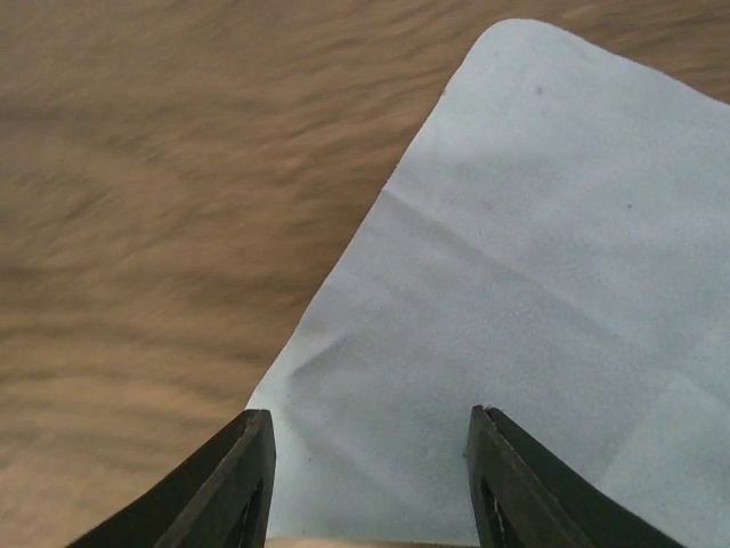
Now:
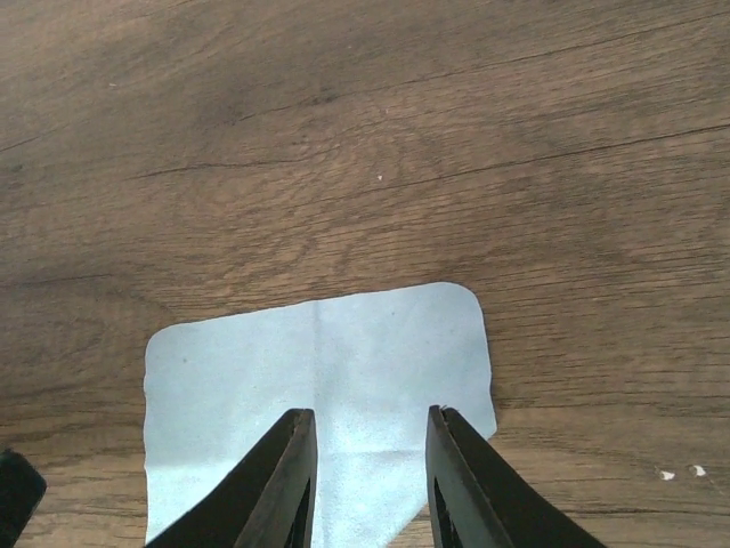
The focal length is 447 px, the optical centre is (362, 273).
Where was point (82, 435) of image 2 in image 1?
[56, 344]
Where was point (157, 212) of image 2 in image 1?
[192, 29]
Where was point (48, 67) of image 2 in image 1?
out of view
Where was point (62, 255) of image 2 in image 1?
[36, 77]
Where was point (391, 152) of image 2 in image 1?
out of view
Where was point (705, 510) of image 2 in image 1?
out of view
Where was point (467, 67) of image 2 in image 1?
out of view
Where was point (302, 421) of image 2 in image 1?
on the gripper
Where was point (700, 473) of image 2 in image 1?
out of view
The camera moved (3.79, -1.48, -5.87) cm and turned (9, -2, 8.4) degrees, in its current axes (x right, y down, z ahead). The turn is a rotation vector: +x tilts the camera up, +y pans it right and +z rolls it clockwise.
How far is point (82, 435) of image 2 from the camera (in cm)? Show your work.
Match in image 1: (56, 344)
Lens distortion: small
Corrected for the turn = (56, 344) rotated by (-9, 2, -8.4) degrees = (84, 460)
Disparity in y = 460 − 435 = 25 px
Pixels from centre = 460 − 273 = 187 px
Depth = (focal length × move down − pixels from centre × move ahead) ÷ disparity = (447 × (-1.48) − 187 × (-5.87)) ÷ 25 = (-661.56 − (-1097.69)) ÷ 25 = 436.13 ÷ 25 = 17.4 cm
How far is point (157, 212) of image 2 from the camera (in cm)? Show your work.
Match in image 1: (192, 29)
Lens distortion: small
Corrected for the turn = (192, 29) rotated by (-9, 2, -8.4) degrees = (194, 139)
Disparity in y = 139 − 212 = -73 px
Pixels from centre = 139 − 273 = -134 px
Depth = (focal length × move down − pixels from centre × move ahead) ÷ disparity = (447 × (-1.48) − (-134) × (-5.87)) ÷ (-73) = (-661.56 − 786.58) ÷ (-73) = -1448.14 ÷ (-73) = 19.8 cm
